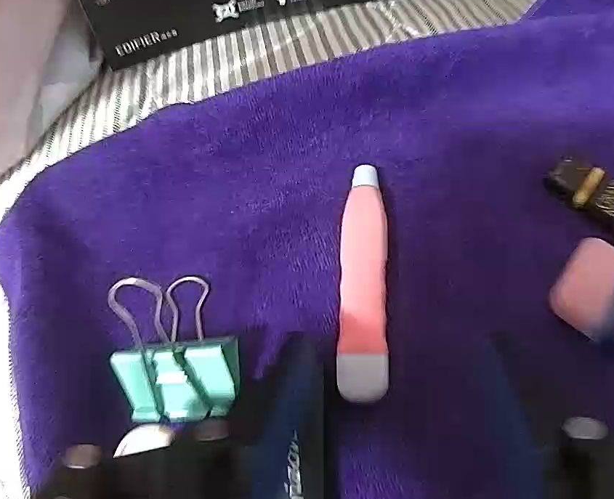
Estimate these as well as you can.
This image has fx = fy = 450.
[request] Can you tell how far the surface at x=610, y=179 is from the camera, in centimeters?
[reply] It's roughly 15.1 centimeters from the lens.
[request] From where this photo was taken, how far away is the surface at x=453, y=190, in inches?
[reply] 6.7 inches, roughly.
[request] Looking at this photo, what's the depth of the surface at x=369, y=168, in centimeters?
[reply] Estimated at 17.0 centimeters.
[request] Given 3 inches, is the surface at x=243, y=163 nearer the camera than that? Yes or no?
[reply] No.
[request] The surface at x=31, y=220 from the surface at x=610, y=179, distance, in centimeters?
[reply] My estimate is 23.9 centimeters.
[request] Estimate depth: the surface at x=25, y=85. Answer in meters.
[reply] It's roughly 0.201 meters from the lens.
